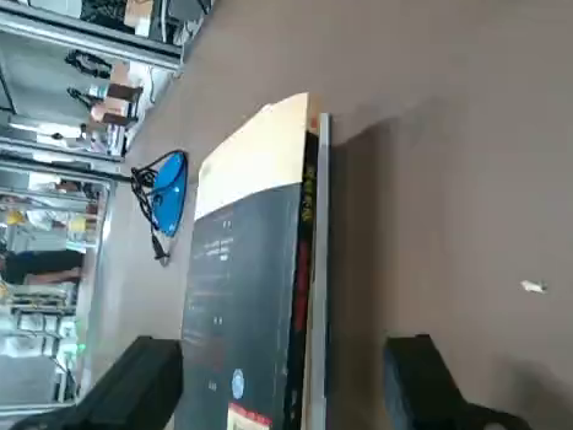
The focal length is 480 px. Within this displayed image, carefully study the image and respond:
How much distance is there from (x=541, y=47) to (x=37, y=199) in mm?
5058

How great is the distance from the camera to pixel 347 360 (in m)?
0.26

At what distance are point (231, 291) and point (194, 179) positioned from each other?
1.390ft

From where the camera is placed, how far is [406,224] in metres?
0.23

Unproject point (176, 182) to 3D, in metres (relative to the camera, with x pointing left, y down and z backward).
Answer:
(0.170, -0.051, -0.744)

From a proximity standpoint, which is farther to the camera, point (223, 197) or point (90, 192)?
point (90, 192)

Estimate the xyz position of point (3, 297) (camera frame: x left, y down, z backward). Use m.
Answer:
(2.338, 0.682, -4.073)

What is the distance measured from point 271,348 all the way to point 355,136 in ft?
0.44

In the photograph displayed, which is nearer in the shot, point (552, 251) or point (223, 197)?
point (552, 251)

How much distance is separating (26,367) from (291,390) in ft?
15.75

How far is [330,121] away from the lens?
0.32 metres

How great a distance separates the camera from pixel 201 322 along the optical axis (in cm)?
31.0

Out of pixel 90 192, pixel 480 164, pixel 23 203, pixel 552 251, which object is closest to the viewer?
pixel 552 251

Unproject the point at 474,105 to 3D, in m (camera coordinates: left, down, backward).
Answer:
(-0.080, -0.047, -0.196)

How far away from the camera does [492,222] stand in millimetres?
179

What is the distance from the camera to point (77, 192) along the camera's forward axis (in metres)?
3.85

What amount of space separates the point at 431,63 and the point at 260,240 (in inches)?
4.91

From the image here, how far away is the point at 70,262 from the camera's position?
4217mm

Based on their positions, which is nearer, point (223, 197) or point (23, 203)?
point (223, 197)

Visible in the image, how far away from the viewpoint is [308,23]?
0.37m

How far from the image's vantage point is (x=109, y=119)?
216.3 cm

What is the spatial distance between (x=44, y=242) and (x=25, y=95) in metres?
1.88

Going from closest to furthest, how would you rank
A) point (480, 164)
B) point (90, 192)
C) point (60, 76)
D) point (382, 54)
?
point (480, 164), point (382, 54), point (90, 192), point (60, 76)
